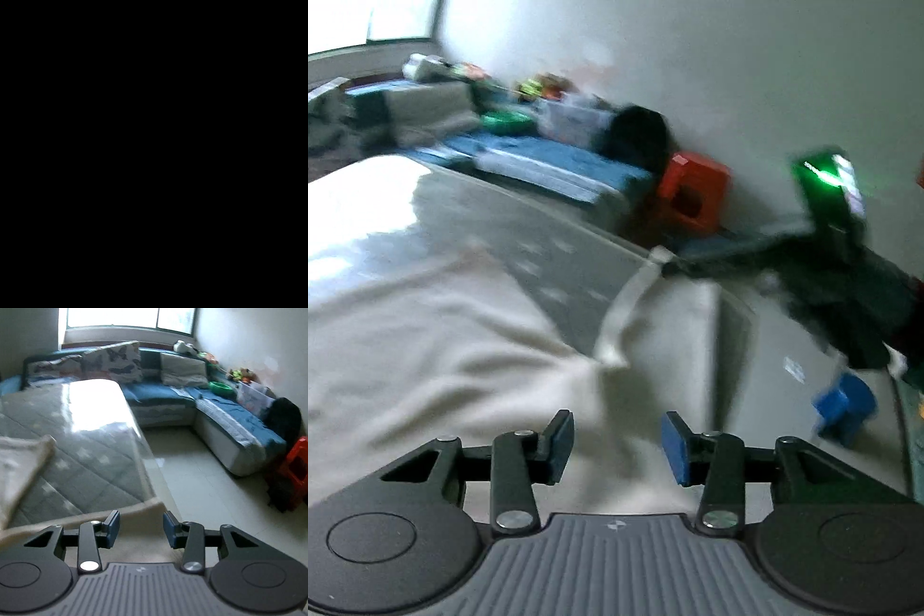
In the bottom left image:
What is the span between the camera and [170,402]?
1.499 metres

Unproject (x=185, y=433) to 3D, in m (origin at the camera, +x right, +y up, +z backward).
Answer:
(0.317, 0.283, -1.718)

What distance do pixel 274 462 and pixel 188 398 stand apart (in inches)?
37.45

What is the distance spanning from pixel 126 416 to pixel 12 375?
2.051 m

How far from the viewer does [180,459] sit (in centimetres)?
139.1

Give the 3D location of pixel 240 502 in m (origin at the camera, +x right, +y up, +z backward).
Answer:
(0.626, -0.278, -1.135)

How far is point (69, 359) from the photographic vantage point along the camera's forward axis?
1434 mm

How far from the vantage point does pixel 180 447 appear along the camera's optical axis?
4.989 ft

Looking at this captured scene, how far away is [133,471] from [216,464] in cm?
129.6

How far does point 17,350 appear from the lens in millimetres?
1215

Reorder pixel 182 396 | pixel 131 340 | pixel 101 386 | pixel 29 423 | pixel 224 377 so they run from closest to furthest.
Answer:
pixel 29 423
pixel 101 386
pixel 182 396
pixel 224 377
pixel 131 340

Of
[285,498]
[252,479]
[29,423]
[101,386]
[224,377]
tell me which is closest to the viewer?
[29,423]

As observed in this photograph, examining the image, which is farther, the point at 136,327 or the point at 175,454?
the point at 136,327

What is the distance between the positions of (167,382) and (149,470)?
5.973ft

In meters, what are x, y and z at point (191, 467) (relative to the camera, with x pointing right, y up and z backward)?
(0.291, -0.045, -1.337)

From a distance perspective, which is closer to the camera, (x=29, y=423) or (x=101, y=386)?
(x=29, y=423)

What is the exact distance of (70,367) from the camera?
147.0 centimetres

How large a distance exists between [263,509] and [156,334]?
269.3 centimetres

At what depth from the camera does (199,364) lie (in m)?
1.919

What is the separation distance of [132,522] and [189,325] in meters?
3.328

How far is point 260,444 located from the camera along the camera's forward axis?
1.083 m

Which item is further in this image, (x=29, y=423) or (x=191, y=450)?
(x=191, y=450)

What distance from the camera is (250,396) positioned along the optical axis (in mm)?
1500
